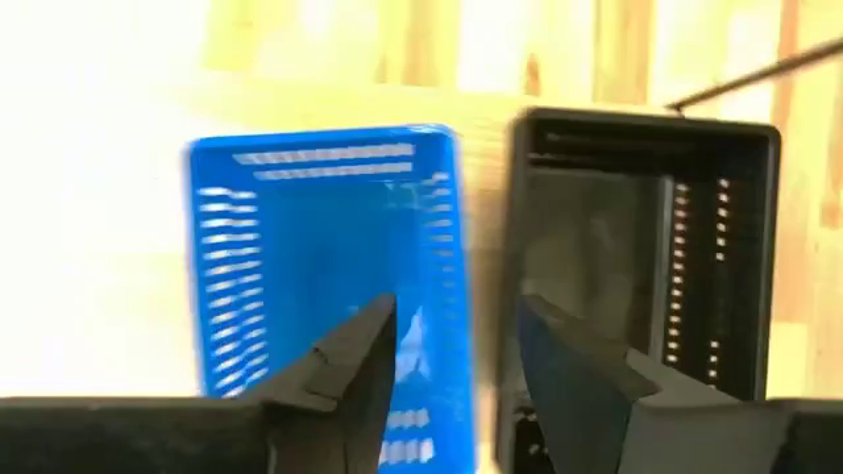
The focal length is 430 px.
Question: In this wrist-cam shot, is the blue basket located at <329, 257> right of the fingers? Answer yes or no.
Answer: no

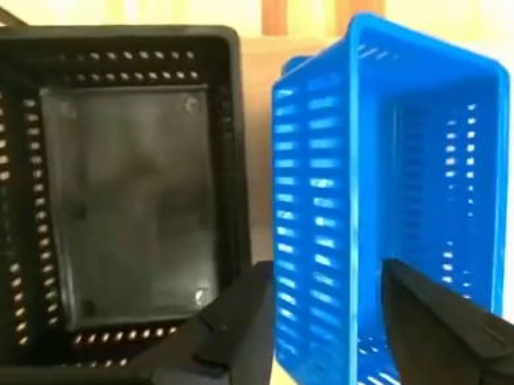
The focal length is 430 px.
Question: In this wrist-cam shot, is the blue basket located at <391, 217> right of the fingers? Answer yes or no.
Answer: yes

